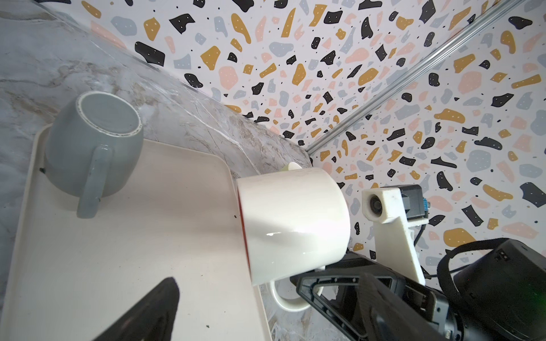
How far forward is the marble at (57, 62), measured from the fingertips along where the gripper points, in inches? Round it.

10 in

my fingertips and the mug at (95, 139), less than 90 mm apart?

No

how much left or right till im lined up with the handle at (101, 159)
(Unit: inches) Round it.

6 in left

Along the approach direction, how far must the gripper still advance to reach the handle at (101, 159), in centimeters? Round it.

11 cm

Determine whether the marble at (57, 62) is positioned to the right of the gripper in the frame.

No

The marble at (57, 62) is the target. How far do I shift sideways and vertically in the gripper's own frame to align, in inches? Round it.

12 in left; 4 in up

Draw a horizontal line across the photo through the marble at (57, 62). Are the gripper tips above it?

No

